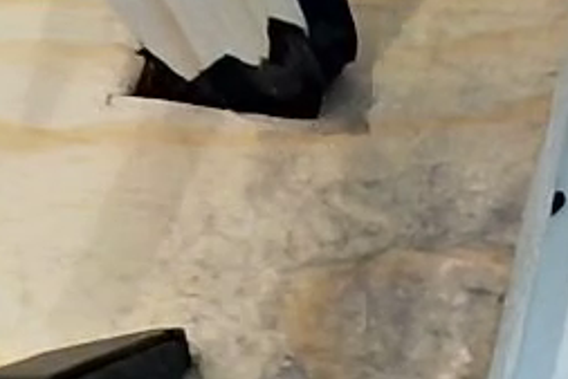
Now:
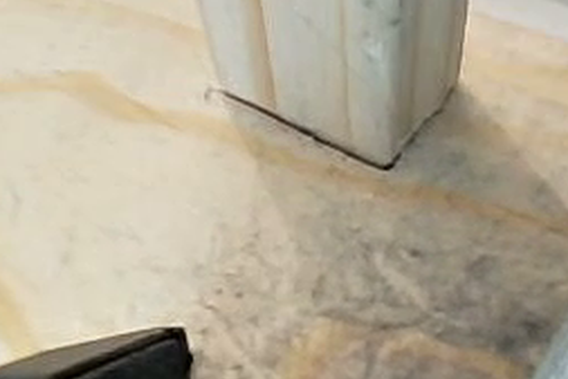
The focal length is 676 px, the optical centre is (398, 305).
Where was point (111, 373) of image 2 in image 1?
on the gripper
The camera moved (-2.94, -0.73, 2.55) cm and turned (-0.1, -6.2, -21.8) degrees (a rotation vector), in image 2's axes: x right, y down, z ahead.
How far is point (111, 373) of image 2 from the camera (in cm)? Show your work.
In image 1: it moves with the camera, so can't triangulate
Estimated depth ≈ 7.8 cm
